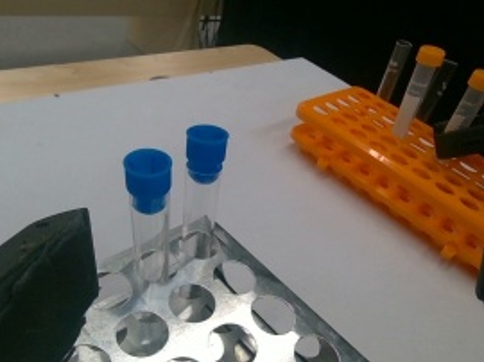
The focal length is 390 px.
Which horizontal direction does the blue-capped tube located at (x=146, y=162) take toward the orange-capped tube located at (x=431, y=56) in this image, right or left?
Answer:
right
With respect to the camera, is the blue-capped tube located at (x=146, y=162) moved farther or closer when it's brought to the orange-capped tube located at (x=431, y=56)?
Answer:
farther
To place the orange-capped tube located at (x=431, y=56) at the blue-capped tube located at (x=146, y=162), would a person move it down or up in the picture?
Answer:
down
